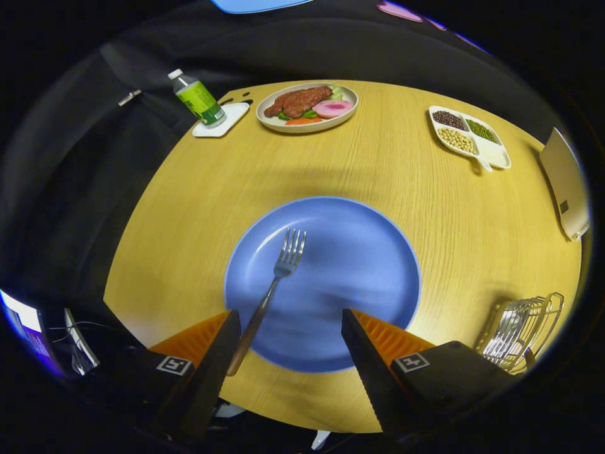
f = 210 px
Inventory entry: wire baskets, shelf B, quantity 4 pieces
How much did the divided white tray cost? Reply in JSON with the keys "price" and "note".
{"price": null, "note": "The photo can't show what the tray cost."}

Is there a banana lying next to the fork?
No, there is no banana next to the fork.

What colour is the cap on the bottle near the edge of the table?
The bottle's cap is white.

Depth of the point at x=367, y=358 from the viewer? Tell me briefly.
0.08 m or so.

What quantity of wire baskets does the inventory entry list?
The entry lists 4 pieces.

